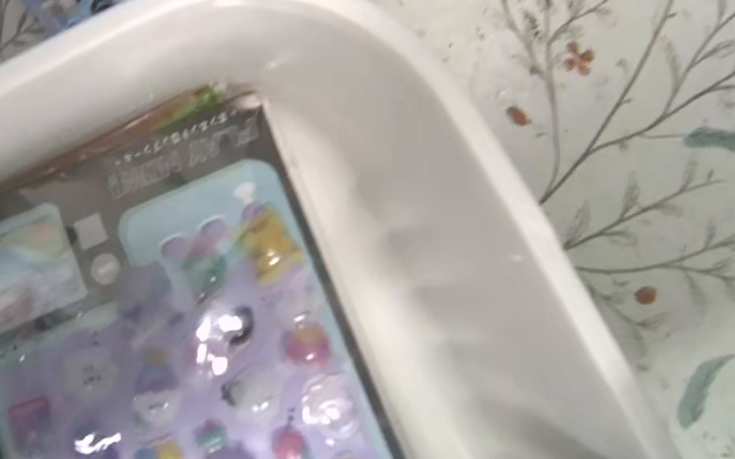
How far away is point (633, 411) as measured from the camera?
0.434ft

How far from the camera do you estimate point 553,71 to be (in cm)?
24.8

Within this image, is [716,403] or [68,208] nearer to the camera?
[68,208]

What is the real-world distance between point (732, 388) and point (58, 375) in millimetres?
227

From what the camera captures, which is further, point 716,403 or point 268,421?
point 716,403

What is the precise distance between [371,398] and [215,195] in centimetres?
5.6

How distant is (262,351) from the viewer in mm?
147

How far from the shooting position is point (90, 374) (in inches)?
5.23

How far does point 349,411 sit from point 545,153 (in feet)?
0.414

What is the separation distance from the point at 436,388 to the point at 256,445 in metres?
0.051

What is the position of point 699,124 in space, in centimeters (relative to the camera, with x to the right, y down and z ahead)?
(11.2, -3.7, 27.1)

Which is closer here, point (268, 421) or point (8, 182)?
point (8, 182)

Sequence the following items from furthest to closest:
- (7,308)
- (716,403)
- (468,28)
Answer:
(716,403)
(468,28)
(7,308)

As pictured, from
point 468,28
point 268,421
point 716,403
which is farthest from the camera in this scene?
point 716,403

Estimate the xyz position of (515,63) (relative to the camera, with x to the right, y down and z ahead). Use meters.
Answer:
(0.047, -0.055, 0.242)

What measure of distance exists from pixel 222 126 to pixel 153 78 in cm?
2.2

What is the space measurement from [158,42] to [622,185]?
0.186 m

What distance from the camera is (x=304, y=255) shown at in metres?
0.151

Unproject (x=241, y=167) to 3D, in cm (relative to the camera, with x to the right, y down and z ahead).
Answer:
(-3.0, -1.4, 14.6)

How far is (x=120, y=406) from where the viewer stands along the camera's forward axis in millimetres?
135

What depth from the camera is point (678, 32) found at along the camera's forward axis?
0.889 feet

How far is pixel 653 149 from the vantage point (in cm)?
26.1

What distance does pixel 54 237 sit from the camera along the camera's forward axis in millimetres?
130
